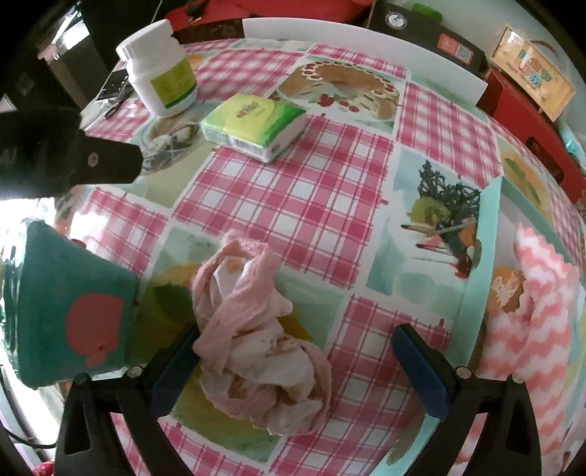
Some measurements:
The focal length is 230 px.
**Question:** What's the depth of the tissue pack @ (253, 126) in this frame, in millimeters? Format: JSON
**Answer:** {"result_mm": 127}

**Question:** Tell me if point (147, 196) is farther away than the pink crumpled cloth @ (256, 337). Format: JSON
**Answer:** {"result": true}

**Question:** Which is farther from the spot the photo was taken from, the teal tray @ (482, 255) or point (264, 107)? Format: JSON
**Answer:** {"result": "point (264, 107)"}

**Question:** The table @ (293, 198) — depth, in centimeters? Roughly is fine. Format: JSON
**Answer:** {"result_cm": 14}

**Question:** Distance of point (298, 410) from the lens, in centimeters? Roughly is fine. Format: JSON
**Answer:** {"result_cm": 8}

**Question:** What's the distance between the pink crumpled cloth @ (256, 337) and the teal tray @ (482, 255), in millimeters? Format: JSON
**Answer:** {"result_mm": 137}

